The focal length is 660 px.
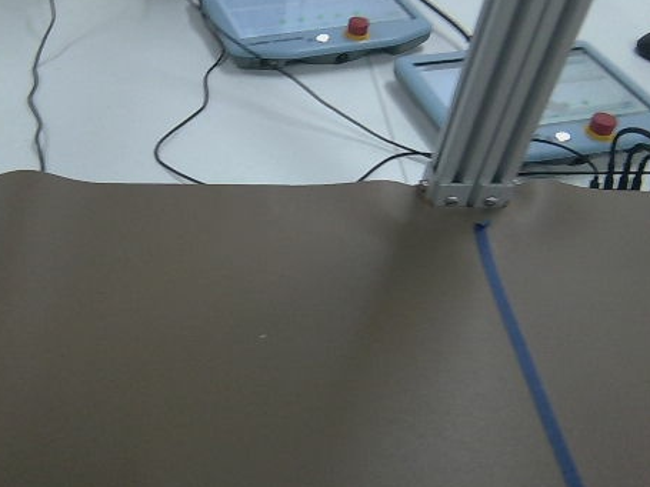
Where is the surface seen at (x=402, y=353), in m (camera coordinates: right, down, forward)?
(0.050, 0.071, 0.434)

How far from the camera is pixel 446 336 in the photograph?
0.447 m

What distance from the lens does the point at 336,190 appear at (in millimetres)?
542

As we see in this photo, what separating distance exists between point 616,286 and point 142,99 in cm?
53.6

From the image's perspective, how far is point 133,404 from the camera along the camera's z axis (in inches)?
15.33

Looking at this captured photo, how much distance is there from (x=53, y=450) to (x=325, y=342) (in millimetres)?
176

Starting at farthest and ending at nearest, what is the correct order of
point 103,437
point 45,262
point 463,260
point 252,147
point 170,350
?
point 252,147 > point 463,260 > point 45,262 > point 170,350 > point 103,437

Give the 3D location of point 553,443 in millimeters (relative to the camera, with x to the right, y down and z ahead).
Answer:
(134, 117, 399)

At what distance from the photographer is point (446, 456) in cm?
38.5

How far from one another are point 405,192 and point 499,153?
0.078 m

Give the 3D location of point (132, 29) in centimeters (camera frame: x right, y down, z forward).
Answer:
(-25.3, -28.2, 85.6)

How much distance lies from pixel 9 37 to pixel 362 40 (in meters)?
0.449

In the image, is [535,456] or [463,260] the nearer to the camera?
[535,456]

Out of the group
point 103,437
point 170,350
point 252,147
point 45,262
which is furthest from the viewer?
point 252,147

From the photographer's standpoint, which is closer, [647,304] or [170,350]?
[170,350]

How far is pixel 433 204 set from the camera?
1.770 ft

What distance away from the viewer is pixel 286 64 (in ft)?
2.776

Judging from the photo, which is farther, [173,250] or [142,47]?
[142,47]

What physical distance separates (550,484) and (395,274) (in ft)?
0.558

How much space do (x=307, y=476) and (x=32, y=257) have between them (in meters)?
0.252

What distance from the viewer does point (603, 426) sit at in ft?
1.349

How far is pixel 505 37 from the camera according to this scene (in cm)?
46.6

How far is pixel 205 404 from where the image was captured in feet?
1.294
